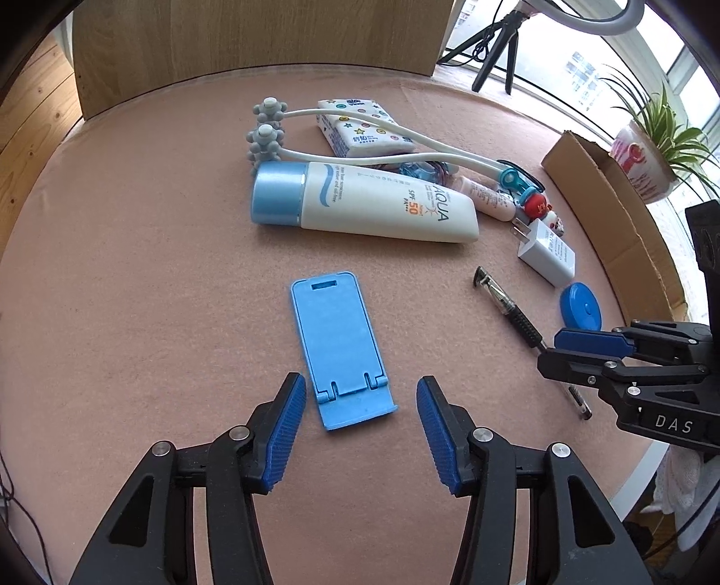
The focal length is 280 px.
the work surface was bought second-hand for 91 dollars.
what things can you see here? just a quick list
blue phone stand, sunscreen tube, pen, white charger, blue cap, tissue pack, cardboard box, potted plant, tripod, grippers
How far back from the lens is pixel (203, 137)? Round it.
From where the picture was taken, pixel (203, 137) is about 18 centimetres away.
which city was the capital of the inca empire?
cusco was the capital of the inca empire.
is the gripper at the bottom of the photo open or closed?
it's open
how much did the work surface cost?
it cost 91 dollars.
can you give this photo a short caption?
robot gripper reaching toward a blue phone stand
